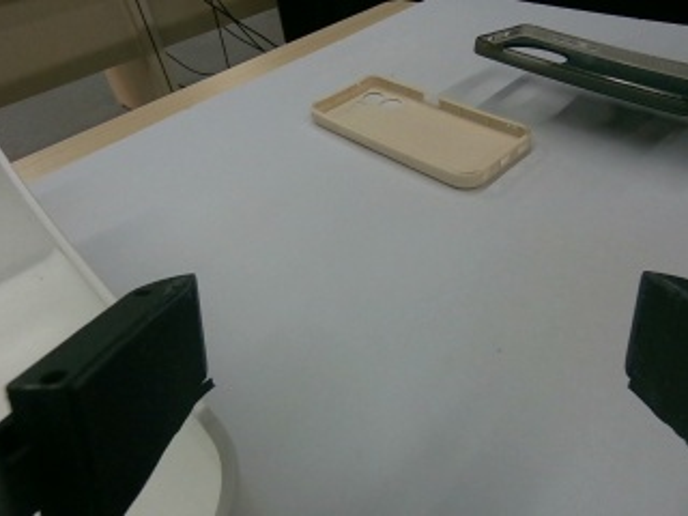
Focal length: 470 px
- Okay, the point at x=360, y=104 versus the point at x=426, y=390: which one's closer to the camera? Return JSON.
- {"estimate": "point at x=426, y=390"}
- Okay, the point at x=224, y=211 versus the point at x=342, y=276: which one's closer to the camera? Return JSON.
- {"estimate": "point at x=342, y=276"}
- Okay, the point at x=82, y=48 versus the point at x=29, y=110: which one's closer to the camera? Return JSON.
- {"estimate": "point at x=82, y=48"}
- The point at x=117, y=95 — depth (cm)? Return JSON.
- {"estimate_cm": 206.8}
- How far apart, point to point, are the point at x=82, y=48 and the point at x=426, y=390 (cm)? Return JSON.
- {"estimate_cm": 165.9}
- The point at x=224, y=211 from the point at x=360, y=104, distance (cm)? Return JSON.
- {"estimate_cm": 16.3}
